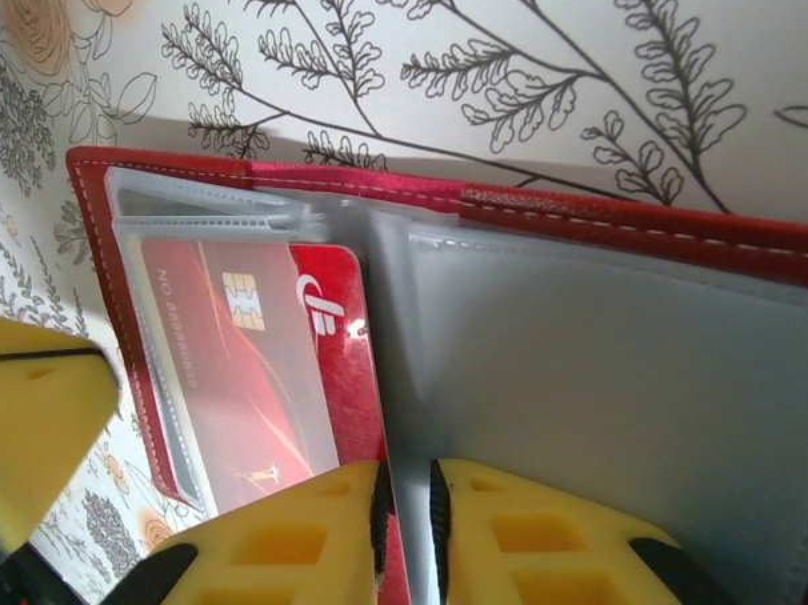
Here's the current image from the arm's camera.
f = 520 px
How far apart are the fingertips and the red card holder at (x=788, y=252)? The separation between the fingertips and the red card holder measures 6.8 cm.
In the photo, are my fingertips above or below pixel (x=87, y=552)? The fingertips appear above pixel (x=87, y=552) in the photo.
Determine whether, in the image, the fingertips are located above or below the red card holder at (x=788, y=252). The fingertips appear below the red card holder at (x=788, y=252) in the image.
